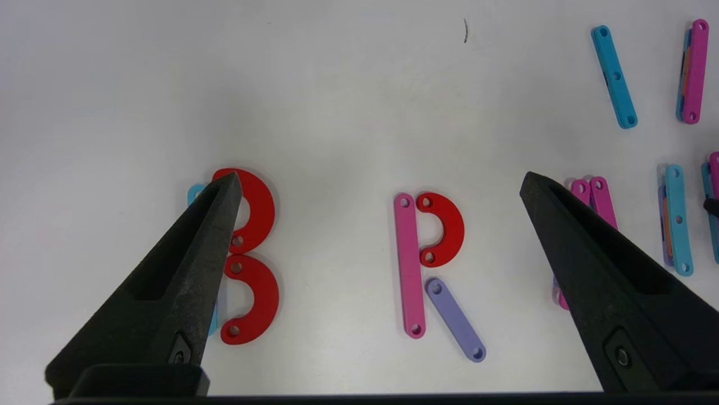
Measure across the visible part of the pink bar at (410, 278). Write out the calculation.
Real size ≈ 13.2 cm
Opposite edges: (403, 193), (415, 338)
Apparent size = √((415 - 403)² + (338 - 193)²) = 145 px
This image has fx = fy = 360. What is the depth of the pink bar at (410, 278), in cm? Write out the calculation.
Depth = focal length · real size / apparent size = 360 · 13.2 / 145 = 32.8 cm
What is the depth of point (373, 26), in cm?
35.6
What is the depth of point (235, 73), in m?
0.325
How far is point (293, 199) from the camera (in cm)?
32.1
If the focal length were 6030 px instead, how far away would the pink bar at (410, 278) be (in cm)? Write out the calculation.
Depth = focal length · real size / apparent size = 6030 · 13.2 / 145 = 548.9 cm
